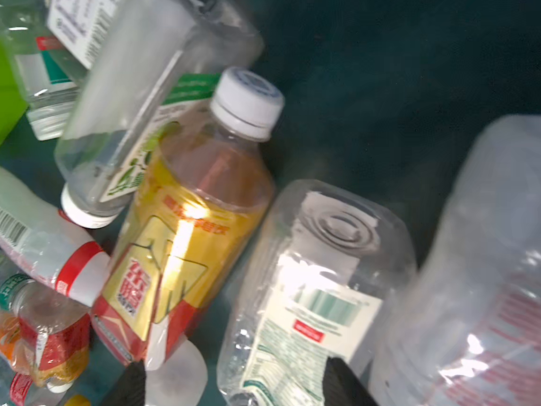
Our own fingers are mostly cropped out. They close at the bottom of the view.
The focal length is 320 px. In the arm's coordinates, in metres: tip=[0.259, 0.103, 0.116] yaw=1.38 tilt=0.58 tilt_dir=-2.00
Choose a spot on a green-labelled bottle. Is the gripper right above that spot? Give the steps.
Green-labelled bottle: pixel (290, 318)
Spot straight below the gripper: (283, 292)
Error right in the image ≈ 0.003 m
Error up in the image ≈ -0.012 m
Image right, in the arm's axes = (cos(yaw), sin(yaw)) = (cos(1.38), sin(1.38)) = (0.190, 0.982)
Image up, in the arm's axes = (-sin(yaw), cos(yaw)) = (-0.982, 0.190)
Move = error right * image right + error up * image up = 0.003 * (0.190, 0.982) + (-0.012) * (-0.982, 0.190) = (0.012, 0.001) m
New position = tip + move = (0.259, 0.103) + (0.012, 0.001) = (0.271, 0.104) m
Distance to move = sqrt(0.012^2 + 0.001^2) = 0.012 m
Lined up (within 0.02 m)? 0.012 < 0.02, so yes
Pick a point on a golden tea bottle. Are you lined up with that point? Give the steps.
Golden tea bottle: pixel (187, 239)
Spot straight below the gripper: (283, 292)
Error right in the image ≈ -0.049 m
Error up in the image ≈ 0.010 m
Image right, in the arm's axes = (cos(yaw), sin(yaw)) = (cos(1.38), sin(1.38)) = (0.190, 0.982)
Image up, in the arm's axes = (-sin(yaw), cos(yaw)) = (-0.982, 0.190)
Move = error right * image right + error up * image up = -0.049 * (0.190, 0.982) + 0.010 * (-0.982, 0.190) = (-0.019, -0.046) m
New position = tip + move = (0.259, 0.103) + (-0.019, -0.046) = (0.240, 0.057) m
Distance to move = sqrt((-0.019)^2 + (-0.046)^2) = 0.050 m
Lined up (within 0.02 m)? 0.050 >= 0.02, so no
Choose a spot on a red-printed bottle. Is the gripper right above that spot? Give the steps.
Red-printed bottle: pixel (531, 289)
Spot straight below the gripper: (283, 292)
Error right in the image ≈ 0.071 m
Error up in the image ≈ 0.027 m
Image right, in the arm's axes = (cos(yaw), sin(yaw)) = (cos(1.38), sin(1.38)) = (0.190, 0.982)
Image up, in the arm's axes = (-sin(yaw), cos(yaw)) = (-0.982, 0.190)
Move = error right * image right + error up * image up = 0.071 * (0.190, 0.982) + 0.027 * (-0.982, 0.190) = (-0.013, 0.075) m
New position = tip + move = (0.259, 0.103) + (-0.013, 0.075) = (0.246, 0.178) m
Distance to move = sqrt((-0.013)^2 + 0.075^2) = 0.076 m
Lined up (within 0.02 m)? 0.076 >= 0.02, so no
